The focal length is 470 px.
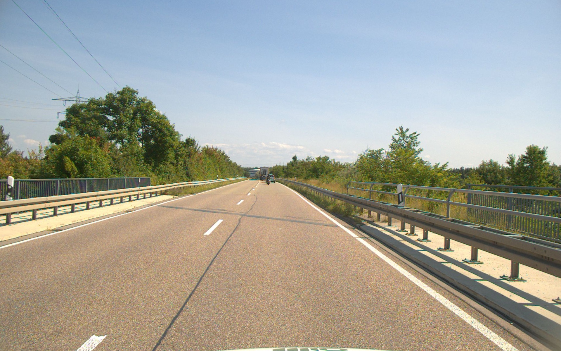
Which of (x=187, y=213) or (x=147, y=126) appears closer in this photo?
(x=187, y=213)

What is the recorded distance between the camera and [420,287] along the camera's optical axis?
21.7 feet

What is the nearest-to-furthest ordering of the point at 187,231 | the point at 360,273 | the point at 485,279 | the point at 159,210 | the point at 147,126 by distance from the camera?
the point at 485,279 → the point at 360,273 → the point at 187,231 → the point at 159,210 → the point at 147,126

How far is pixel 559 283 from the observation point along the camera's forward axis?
21.0ft

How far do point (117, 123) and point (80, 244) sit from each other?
28.7 meters

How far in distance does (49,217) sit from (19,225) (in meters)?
2.20

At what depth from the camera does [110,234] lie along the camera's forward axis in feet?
39.1

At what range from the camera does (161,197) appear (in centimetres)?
2792

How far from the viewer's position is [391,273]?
7508 millimetres

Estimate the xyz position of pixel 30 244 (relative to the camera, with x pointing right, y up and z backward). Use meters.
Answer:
(-5.49, -1.47, -10.18)

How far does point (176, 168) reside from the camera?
172 feet

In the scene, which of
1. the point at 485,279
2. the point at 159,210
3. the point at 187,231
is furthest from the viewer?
the point at 159,210

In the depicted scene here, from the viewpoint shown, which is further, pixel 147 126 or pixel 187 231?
pixel 147 126

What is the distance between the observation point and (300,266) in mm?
7965

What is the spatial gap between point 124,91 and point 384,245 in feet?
104

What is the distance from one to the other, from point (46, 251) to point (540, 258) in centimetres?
855

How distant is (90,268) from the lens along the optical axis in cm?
758

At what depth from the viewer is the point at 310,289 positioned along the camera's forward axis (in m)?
6.41

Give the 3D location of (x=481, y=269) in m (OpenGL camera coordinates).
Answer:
(3.15, -1.47, -7.55)

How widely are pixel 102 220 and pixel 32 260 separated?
23.7ft

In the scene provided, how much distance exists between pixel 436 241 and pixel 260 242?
13.1 feet

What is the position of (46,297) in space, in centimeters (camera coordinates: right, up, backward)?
(-299, -148, -590)
